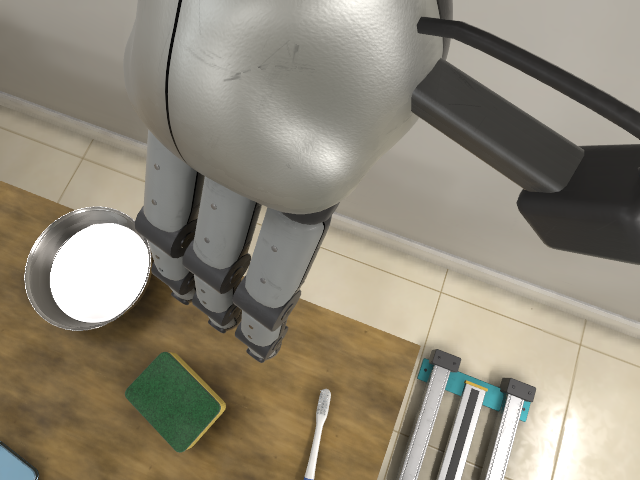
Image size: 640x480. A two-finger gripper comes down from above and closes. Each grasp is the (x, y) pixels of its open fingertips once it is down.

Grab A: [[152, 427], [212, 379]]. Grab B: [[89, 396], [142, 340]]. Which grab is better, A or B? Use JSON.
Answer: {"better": "A", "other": "misses"}

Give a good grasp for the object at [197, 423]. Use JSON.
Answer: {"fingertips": [[151, 430], [206, 369]]}

